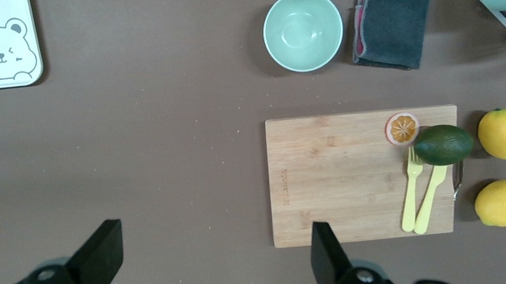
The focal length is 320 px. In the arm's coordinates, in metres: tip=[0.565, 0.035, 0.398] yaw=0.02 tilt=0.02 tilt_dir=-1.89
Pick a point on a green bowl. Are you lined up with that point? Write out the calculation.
Green bowl: pixel (303, 27)
Spot straight below the gripper: (234, 115)
Gap right in the image ≈ 0.113 m
Gap up in the image ≈ 0.143 m
Image right, in the arm's axes = (cos(yaw), sin(yaw)) = (cos(0.02), sin(0.02)) = (1.000, 0.020)
Image up, in the arm's axes = (-sin(yaw), cos(yaw)) = (-0.020, 1.000)
Move = gap right × image right + gap up × image up = 0.113 × (1.000, 0.020) + 0.143 × (-0.020, 1.000) = (0.110, 0.145) m
New position = tip + move = (0.565, 0.035) + (0.110, 0.145) = (0.675, 0.180) m
Length of the move = √(0.110² + 0.145²) = 0.182 m
Lined up (within 0.02 m)? 0.182 ≥ 0.02, so no
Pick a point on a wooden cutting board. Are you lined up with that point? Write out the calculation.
Wooden cutting board: pixel (338, 173)
Spot straight below the gripper: (234, 115)
Gap right in the image ≈ 0.177 m
Gap up in the image ≈ -0.104 m
Image right, in the arm's axes = (cos(yaw), sin(yaw)) = (cos(0.02), sin(0.02)) = (1.000, 0.020)
Image up, in the arm's axes = (-sin(yaw), cos(yaw)) = (-0.020, 1.000)
Move = gap right × image right + gap up × image up = 0.177 × (1.000, 0.020) + (-0.104) × (-0.020, 1.000) = (0.179, -0.100) m
New position = tip + move = (0.565, 0.035) + (0.179, -0.100) = (0.744, -0.065) m
Length of the move = √(0.179² + (-0.100)²) = 0.205 m
Lined up (within 0.02 m)? 0.205 ≥ 0.02, so no
